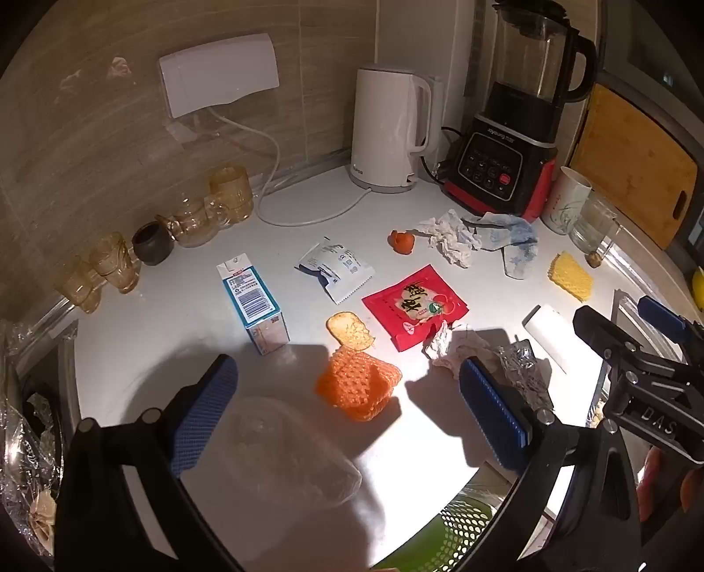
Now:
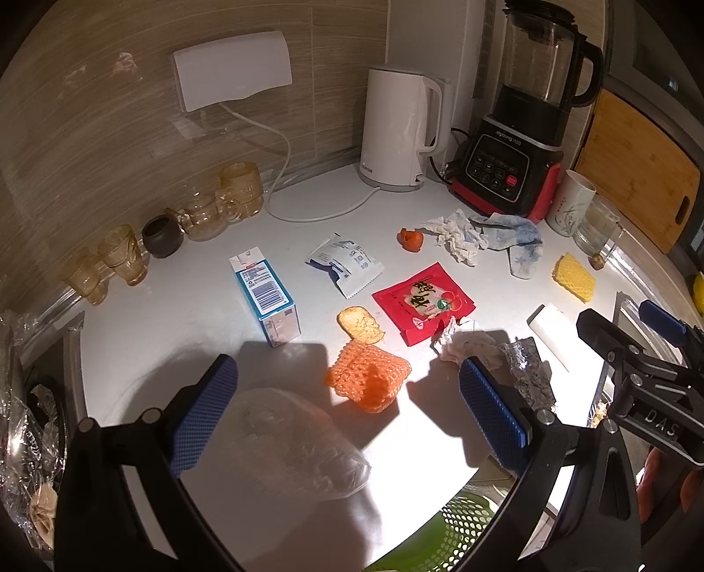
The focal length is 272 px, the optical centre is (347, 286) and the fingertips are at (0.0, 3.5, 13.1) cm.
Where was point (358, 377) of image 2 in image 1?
[347, 385]
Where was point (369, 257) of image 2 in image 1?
[359, 261]
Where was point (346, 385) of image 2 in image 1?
[335, 393]
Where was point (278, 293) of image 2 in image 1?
[264, 300]
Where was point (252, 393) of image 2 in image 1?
[242, 402]
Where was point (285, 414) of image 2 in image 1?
[275, 423]
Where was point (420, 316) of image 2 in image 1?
[412, 321]
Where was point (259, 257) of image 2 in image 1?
[246, 263]
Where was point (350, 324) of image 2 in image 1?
[340, 330]
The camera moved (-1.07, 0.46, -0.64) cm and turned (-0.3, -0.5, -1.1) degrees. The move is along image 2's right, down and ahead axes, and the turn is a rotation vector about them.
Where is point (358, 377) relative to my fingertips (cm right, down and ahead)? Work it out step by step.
In image 1: (347, 385)
Lens distortion: small
Without the rotation = (347, 385) rotated by (0.3, 0.5, 1.1) degrees = (347, 383)
Shift in x = 347 - 358 = -11 px
Pixels from centre = 347 - 347 = 0 px
Depth = (focal length * move right - pixels from centre * move ahead) / shift = (272 * (-1.07) - 0 * (-0.64)) / (-11) = (-291.04 - 0) / (-11) = -291.04 / (-11) = 26.5 cm
Right of the camera ≈ 1.1 cm
Down from the camera ≈ 9.2 cm
From the fingertips = (right, down, depth) - fingertips = (1.1, 9.2, 26.5) - (0.0, 3.5, 13.1) = (1.1, 5.7, 13.4) cm
Between the fingers? no
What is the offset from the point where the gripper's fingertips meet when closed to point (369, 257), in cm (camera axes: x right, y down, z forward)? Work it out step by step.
In image 1: (359, 261)
Lens distortion: small
Without the rotation = (359, 261) rotated by (0.3, 0.5, 1.1) degrees = (362, 260)
Shift in x = 362 - 369 = -7 px, too small to triangulate
Estimated depth ≈ 36.7 cm
Right of the camera = (x - centre x) * depth / focal length = (369 - 347) * 36.7 / 272 = 3.0 cm
Down from the camera = (y - centre y) * depth / focal length = (257 - 286) * 36.7 / 272 = -3.9 cm
From the fingertips = (right, down, depth) - fingertips = (3.0, -3.9, 36.7) - (0.0, 3.5, 13.1) = (3.0, -7.4, 23.6) cm
Between the fingers? no
